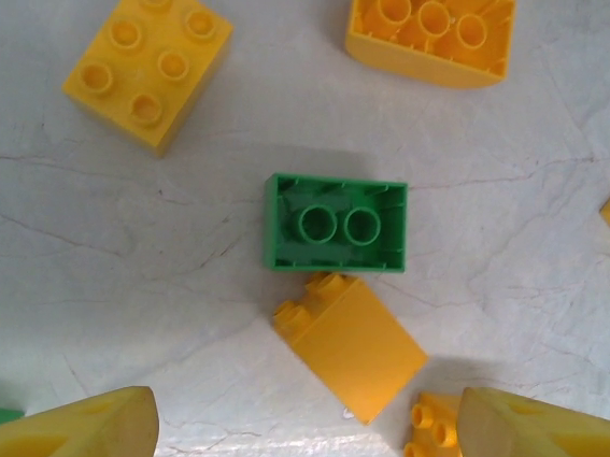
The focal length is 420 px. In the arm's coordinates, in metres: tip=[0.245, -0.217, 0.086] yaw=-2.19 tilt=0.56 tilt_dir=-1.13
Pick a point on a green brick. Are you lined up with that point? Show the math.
Green brick: at (338, 223)
Spot straight below the gripper: (252, 349)
Gap right in the picture ~ 0.026 m
Gap up in the picture ~ 0.046 m
Picture right, in the arm's axes = (cos(yaw), sin(yaw)) = (cos(-2.19), sin(-2.19)) = (-0.580, -0.814)
Picture up, in the arm's axes = (-sin(yaw), cos(yaw)) = (0.814, -0.580)
Move = gap right * picture right + gap up * picture up = 0.026 * (-0.580, -0.814) + 0.046 * (0.814, -0.580) = (0.022, -0.048) m
New position = tip + move = (0.245, -0.217) + (0.022, -0.048) = (0.267, -0.265) m
Length of the move = sqrt(0.022**2 + (-0.048)**2) = 0.053 m
Lined up (within 0.02 m)? 0.053 >= 0.02, so no
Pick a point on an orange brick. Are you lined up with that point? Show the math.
Orange brick: at (349, 345)
Spot straight below the gripper: (252, 349)
Gap right in the picture ~ 0.025 m
Gap up in the picture ~ 0.005 m
Picture right, in the arm's axes = (cos(yaw), sin(yaw)) = (cos(-2.19), sin(-2.19)) = (-0.580, -0.814)
Picture up, in the arm's axes = (-sin(yaw), cos(yaw)) = (0.814, -0.580)
Move = gap right * picture right + gap up * picture up = 0.025 * (-0.580, -0.814) + 0.005 * (0.814, -0.580) = (-0.010, -0.023) m
New position = tip + move = (0.245, -0.217) + (-0.010, -0.023) = (0.235, -0.240) m
Length of the move = sqrt((-0.010)**2 + (-0.023)**2) = 0.025 m
Lined up (within 0.02 m)? 0.025 >= 0.02, so no
